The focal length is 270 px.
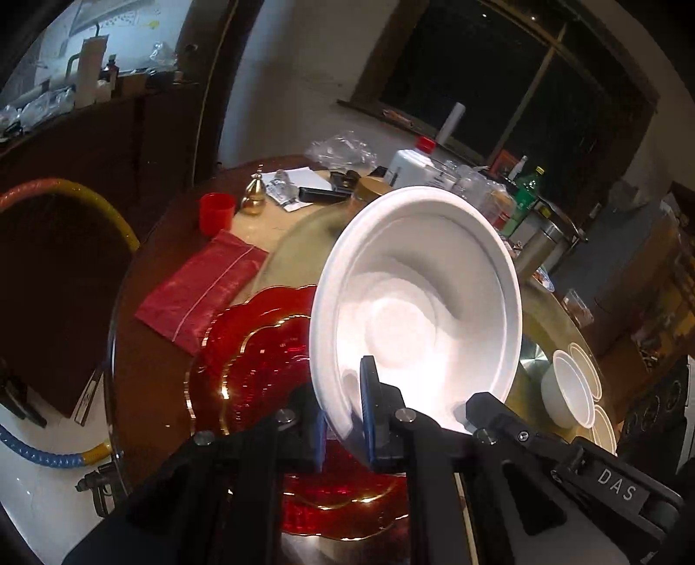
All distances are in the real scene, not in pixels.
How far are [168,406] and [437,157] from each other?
1.65 metres

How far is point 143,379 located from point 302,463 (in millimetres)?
214

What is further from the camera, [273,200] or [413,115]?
[413,115]

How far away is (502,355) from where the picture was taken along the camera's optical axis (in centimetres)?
13.5

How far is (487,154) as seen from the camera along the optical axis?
1.34m

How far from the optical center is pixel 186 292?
0.25 meters

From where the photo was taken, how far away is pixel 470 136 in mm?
1299

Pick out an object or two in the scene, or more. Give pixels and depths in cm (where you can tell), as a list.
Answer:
- smaller white bowl (567, 393)
- red cup (216, 213): 32.0 cm
- coloured hose (52, 456)
- red cloth (200, 291): 25.7 cm
- large white foam bowl (417, 300): 14.8 cm

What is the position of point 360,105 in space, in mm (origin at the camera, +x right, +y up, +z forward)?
(89, 1070, 1243)

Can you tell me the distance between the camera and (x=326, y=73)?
1.14m

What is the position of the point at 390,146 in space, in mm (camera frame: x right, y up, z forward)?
(268, 866, 1387)

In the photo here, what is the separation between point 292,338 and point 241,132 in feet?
5.75

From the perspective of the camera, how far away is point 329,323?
89 mm

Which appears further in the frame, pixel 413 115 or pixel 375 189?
pixel 413 115

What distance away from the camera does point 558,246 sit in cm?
120.1

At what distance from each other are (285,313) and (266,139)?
5.422 feet

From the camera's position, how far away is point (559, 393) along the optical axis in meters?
0.27

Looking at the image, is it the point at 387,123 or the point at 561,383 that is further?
the point at 387,123
